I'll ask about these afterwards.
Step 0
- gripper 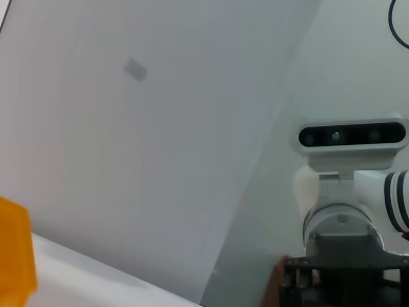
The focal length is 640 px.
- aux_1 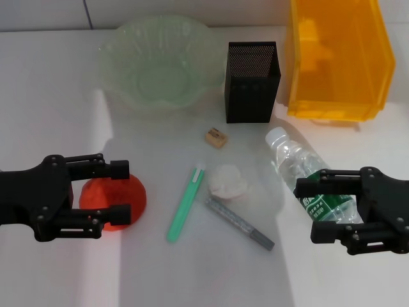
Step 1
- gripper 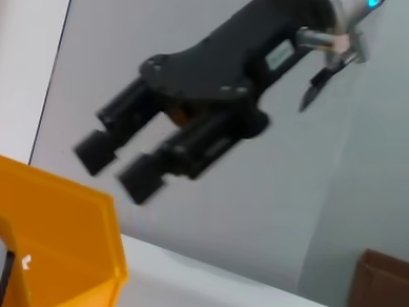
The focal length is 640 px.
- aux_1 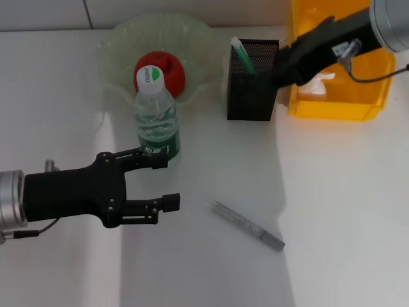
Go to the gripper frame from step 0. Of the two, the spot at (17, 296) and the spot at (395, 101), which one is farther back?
the spot at (395, 101)
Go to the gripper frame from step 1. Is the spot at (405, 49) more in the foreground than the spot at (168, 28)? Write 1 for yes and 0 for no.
0
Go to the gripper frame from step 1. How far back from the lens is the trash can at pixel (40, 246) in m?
~0.533 meters
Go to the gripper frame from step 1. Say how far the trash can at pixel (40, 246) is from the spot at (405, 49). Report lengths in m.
~2.341 meters
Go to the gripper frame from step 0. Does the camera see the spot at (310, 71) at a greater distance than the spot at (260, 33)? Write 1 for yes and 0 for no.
1
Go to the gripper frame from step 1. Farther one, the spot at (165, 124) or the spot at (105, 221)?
the spot at (165, 124)
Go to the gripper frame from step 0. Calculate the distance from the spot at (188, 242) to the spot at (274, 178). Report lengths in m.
~1.924 meters
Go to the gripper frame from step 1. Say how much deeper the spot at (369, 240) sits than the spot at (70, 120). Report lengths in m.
~1.854 meters
